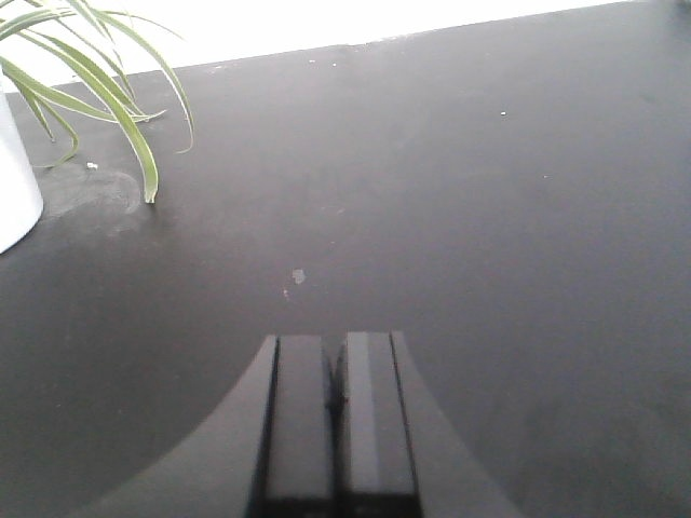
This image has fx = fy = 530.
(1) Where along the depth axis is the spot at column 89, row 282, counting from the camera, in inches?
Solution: 14.8 in.
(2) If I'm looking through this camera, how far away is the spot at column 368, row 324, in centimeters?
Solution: 30.5 cm.
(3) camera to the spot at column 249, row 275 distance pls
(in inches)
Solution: 14.0 in.
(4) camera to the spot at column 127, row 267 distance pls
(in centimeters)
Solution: 38.4 cm.
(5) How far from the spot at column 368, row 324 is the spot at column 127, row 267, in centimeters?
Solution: 18.8 cm.
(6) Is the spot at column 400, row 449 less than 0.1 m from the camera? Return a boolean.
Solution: True
